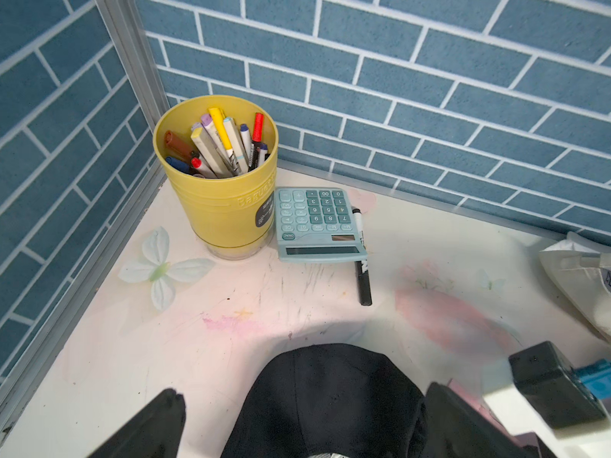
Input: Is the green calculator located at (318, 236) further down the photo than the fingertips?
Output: no
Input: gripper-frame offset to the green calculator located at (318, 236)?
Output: right 2.1 centimeters, down 6.4 centimeters, forward 26.5 centimeters
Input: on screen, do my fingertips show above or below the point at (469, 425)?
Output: above
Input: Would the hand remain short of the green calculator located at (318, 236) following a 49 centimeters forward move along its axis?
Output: no
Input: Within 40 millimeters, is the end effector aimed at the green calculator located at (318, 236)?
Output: no
